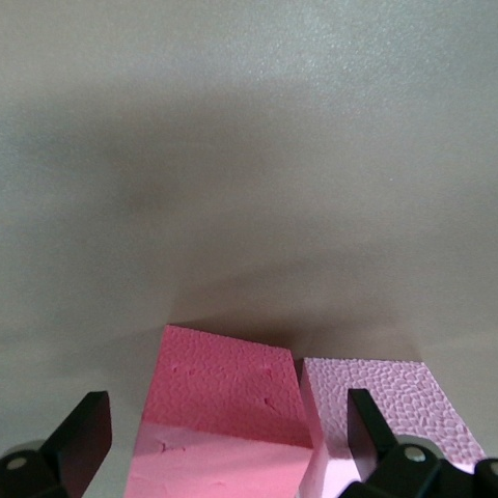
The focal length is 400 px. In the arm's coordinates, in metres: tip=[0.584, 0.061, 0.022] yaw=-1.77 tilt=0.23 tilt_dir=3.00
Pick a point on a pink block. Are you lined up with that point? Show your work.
Pink block: pixel (224, 431)
Going straight down, the gripper lands at: (229, 396)
Error right in the image: about 0.000 m
Error up in the image: about 0.009 m (measured parallel to the ground, though from here the point appears below the landing spot)
Image right, in the arm's axes = (cos(yaw), sin(yaw)) = (cos(-1.77), sin(-1.77)) = (-0.198, -0.980)
Image up, in the arm's axes = (-sin(yaw), cos(yaw)) = (0.980, -0.198)
Move = error right * image right + error up * image up = 0.000 * (-0.198, -0.980) + 0.009 * (0.980, -0.198) = (0.009, -0.002) m
New position = tip + move = (0.584, 0.061) + (0.009, -0.002) = (0.593, 0.059) m
Distance to move = sqrt(0.009^2 + (-0.002)^2) = 0.009 m
Lined up (within 0.02 m)? 0.009 < 0.02, so yes
